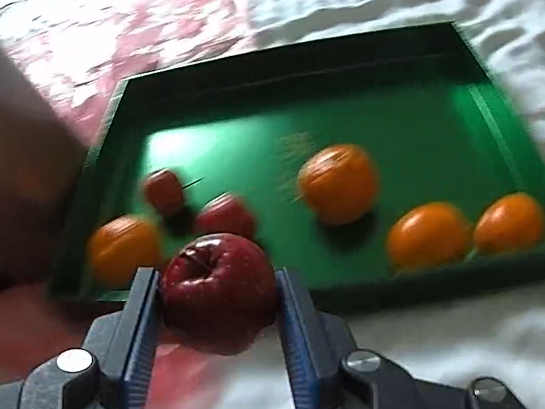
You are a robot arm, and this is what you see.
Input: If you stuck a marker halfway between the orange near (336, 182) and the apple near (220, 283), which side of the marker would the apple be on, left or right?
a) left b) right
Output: a
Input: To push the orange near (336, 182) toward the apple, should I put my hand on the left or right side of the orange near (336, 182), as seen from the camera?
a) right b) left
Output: a
